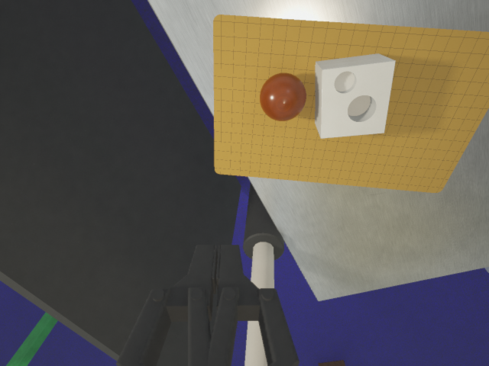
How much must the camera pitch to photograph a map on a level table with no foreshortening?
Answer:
34°
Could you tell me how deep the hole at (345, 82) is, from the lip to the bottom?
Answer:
1 centimeter
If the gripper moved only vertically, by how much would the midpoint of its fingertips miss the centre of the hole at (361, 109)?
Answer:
15 centimeters
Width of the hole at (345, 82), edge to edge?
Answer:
3 centimeters
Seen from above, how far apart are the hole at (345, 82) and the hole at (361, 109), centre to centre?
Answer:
4 centimeters
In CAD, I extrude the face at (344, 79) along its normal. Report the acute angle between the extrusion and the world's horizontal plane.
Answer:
90°
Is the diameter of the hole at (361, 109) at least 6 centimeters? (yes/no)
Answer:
No
